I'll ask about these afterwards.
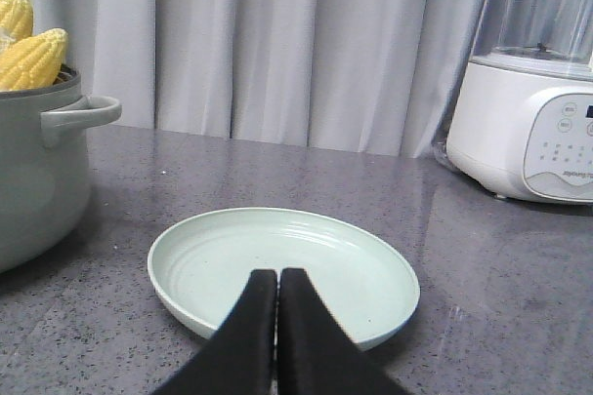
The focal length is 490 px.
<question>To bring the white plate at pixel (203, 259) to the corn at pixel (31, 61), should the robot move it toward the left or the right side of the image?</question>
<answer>Left</answer>
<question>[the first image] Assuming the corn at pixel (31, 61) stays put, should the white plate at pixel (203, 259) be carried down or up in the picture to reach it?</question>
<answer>Up</answer>
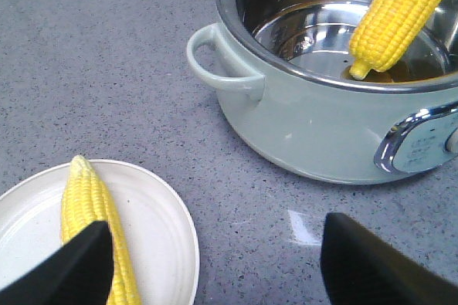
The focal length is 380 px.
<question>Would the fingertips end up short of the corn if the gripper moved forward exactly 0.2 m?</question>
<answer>Yes</answer>
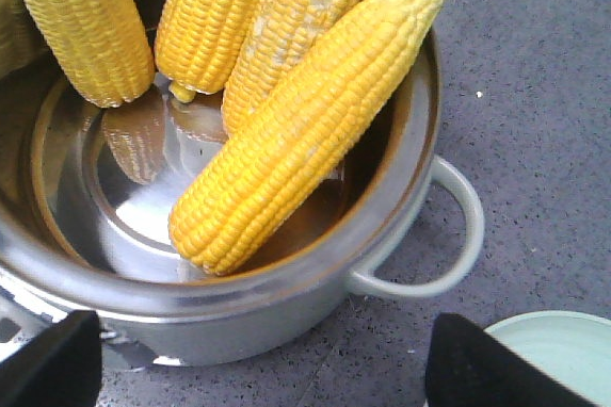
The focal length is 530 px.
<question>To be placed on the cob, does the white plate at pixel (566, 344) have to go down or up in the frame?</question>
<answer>Up</answer>
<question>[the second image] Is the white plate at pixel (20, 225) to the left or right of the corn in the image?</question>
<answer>Left</answer>
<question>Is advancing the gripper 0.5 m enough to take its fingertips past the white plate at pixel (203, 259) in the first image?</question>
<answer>Yes</answer>
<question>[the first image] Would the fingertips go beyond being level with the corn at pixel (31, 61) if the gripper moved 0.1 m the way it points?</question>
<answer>No</answer>
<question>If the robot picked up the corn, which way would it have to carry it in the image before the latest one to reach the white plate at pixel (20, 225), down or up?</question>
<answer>Down</answer>
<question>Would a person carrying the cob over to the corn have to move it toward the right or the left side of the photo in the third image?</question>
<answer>Left</answer>
